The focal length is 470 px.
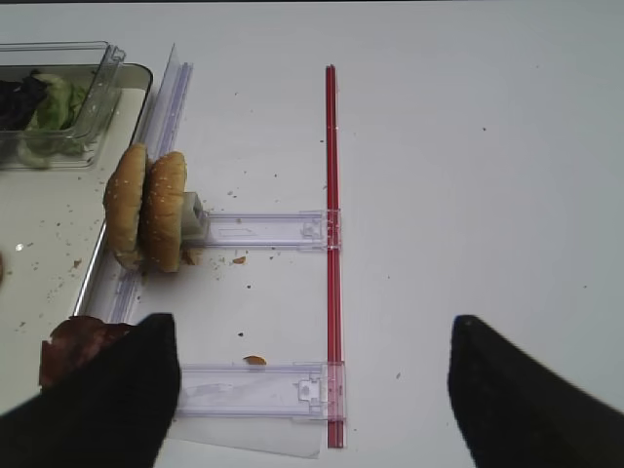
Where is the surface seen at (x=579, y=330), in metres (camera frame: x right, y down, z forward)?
(0.196, 0.082, 0.355)

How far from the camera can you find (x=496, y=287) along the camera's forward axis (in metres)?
0.377

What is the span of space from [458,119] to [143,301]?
1.141 ft

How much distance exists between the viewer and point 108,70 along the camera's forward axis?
1.598 feet

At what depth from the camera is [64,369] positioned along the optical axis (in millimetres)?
278

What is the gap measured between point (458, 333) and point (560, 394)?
0.104 ft

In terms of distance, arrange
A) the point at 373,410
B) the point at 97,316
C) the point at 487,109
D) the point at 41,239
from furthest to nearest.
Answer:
the point at 487,109 > the point at 41,239 > the point at 97,316 > the point at 373,410

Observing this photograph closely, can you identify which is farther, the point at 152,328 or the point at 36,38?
the point at 36,38

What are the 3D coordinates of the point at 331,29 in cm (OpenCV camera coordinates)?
(2.1, -23.4, 58.9)

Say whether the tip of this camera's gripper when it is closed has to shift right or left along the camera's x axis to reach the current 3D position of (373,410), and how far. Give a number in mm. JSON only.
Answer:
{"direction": "right", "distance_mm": 40}

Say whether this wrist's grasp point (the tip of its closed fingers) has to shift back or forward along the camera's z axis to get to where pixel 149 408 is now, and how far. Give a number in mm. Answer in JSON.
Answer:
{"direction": "back", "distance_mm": 18}

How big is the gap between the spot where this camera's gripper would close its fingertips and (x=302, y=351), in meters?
0.237

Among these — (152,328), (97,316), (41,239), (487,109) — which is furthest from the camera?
(487,109)

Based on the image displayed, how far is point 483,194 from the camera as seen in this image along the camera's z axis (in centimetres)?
43.2

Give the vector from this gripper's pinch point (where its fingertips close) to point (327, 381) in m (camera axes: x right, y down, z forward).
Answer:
(0.009, 0.081, 0.215)

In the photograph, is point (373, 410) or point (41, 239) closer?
point (373, 410)

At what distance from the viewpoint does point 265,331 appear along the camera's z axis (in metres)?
0.357

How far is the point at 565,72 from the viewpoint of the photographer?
0.533 meters

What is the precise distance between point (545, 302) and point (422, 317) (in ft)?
0.315

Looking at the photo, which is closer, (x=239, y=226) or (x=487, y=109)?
(x=239, y=226)

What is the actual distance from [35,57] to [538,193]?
0.526m

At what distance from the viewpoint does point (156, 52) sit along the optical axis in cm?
56.7

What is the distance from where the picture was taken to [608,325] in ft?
1.170

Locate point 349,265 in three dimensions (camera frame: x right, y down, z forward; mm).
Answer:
(29, 38, 390)

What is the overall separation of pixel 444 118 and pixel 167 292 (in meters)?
0.320

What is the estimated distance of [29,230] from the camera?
41.2 cm

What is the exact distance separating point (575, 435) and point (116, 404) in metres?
0.076
